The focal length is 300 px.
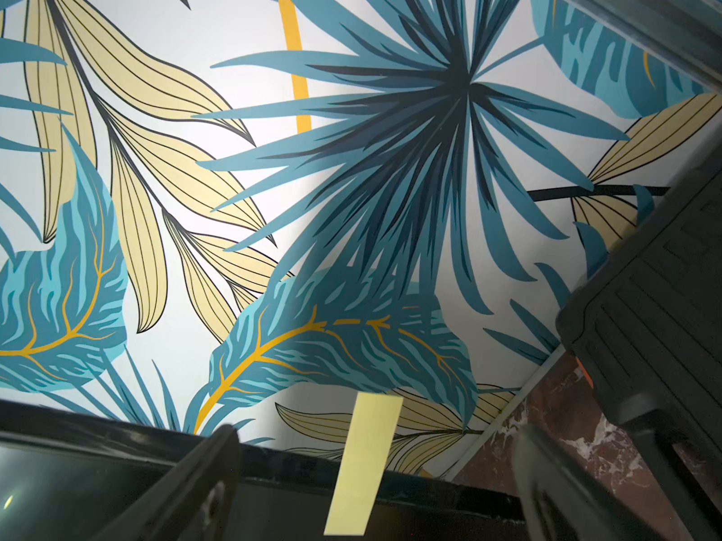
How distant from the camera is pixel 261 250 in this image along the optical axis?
1.329 ft

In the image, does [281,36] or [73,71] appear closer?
[281,36]

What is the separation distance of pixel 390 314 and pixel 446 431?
25.8 centimetres

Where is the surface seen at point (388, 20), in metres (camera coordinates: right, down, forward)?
(0.027, -0.218, 0.280)

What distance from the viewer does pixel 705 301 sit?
209mm

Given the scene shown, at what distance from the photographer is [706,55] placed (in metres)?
0.252

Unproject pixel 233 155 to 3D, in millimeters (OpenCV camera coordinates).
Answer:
(-143, -122, 351)

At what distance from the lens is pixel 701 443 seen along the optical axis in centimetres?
19.1

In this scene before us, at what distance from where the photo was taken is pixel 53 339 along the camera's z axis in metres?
0.508

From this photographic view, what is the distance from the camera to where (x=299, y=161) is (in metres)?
0.348

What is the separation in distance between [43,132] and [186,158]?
0.160m

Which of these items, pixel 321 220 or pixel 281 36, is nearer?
pixel 281 36

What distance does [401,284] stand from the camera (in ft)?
1.356

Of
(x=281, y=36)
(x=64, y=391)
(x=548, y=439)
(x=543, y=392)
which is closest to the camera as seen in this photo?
(x=548, y=439)

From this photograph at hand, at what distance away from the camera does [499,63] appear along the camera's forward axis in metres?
0.290

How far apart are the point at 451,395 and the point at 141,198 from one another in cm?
51.4

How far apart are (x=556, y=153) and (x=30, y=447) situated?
43.2cm

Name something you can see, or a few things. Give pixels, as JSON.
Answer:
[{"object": "monitor", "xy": [43, 487]}]
